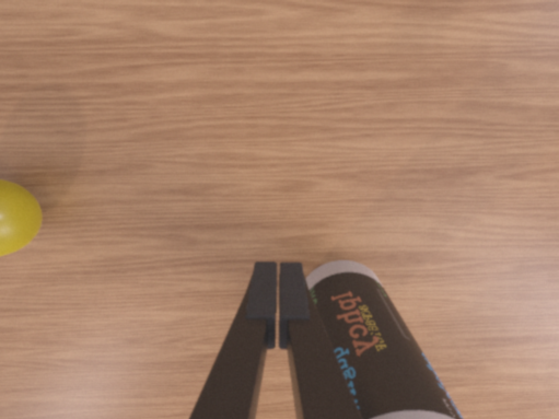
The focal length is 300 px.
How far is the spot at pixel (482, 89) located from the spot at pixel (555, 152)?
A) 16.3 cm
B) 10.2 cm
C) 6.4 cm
C) 6.4 cm
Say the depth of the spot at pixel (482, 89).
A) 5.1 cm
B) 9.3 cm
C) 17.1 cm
C) 17.1 cm
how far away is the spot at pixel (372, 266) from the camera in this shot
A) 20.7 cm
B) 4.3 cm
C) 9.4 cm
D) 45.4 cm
A) 20.7 cm
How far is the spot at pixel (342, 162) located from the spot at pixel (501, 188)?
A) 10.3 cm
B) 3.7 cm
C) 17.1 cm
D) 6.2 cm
A) 10.3 cm
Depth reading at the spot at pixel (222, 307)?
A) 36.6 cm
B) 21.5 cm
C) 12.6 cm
B) 21.5 cm
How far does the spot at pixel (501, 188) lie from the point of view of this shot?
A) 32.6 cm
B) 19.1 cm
B) 19.1 cm
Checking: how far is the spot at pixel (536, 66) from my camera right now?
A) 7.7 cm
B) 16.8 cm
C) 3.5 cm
B) 16.8 cm
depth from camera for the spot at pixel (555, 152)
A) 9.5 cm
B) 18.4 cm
B) 18.4 cm
